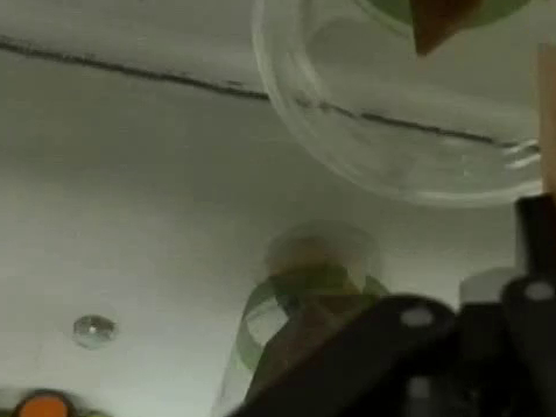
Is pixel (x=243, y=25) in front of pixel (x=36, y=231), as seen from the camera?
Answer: yes
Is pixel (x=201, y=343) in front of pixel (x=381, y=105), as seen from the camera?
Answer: no
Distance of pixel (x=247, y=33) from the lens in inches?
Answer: In camera coordinates, pixel (x=247, y=33) has a depth of 12.3 inches.
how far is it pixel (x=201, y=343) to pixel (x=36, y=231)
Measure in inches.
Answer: A string stretched from pixel (x=201, y=343) to pixel (x=36, y=231) would measure 3.7 inches.
